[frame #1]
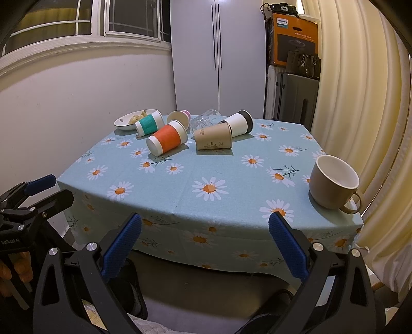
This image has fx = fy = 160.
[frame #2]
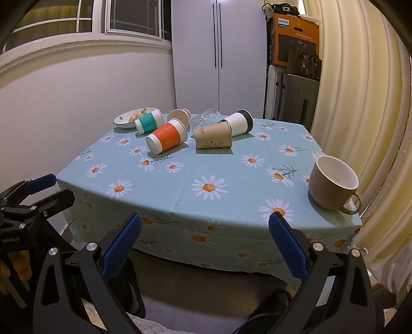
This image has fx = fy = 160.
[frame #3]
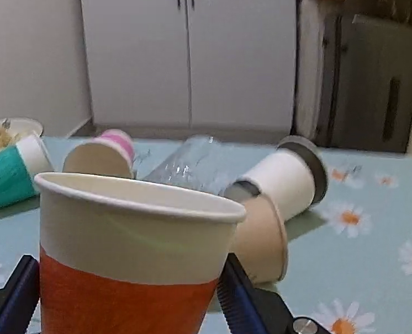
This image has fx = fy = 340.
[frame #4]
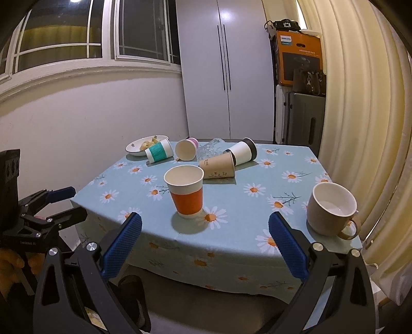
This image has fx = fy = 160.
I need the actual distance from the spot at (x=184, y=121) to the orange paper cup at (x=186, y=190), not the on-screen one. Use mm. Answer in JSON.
{"value_mm": 1707}
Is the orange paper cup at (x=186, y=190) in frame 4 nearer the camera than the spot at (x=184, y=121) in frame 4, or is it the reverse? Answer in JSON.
{"value": "orange paper cup at (x=186, y=190) in frame 4"}
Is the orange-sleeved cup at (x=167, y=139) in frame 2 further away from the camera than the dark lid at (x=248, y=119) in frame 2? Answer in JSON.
{"value": false}
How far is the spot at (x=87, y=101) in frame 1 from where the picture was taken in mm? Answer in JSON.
{"value_mm": 624}
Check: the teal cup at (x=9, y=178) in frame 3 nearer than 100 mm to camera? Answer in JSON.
{"value": false}
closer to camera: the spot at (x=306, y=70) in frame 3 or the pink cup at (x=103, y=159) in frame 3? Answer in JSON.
{"value": "pink cup at (x=103, y=159) in frame 3"}
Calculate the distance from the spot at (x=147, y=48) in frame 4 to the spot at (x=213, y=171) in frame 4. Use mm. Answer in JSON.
{"value_mm": 1359}
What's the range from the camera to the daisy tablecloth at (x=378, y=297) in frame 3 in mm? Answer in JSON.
{"value_mm": 244}
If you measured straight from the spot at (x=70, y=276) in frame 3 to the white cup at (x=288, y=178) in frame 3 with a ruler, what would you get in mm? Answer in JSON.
{"value_mm": 249}
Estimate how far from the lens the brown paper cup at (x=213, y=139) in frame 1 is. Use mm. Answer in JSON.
{"value_mm": 374}
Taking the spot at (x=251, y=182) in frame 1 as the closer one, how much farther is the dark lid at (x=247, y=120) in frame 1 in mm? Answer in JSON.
{"value_mm": 134}
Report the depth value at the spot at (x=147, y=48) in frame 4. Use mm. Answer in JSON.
{"value_mm": 1029}
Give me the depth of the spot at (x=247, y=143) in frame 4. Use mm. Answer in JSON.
{"value_mm": 467}
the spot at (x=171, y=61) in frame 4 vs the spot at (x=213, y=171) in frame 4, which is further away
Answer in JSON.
{"value": "spot at (x=171, y=61) in frame 4"}
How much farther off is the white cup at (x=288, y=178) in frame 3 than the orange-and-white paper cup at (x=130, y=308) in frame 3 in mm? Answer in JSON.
{"value_mm": 220}
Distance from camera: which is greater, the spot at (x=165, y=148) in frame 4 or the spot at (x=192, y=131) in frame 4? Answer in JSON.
{"value": "spot at (x=192, y=131) in frame 4"}
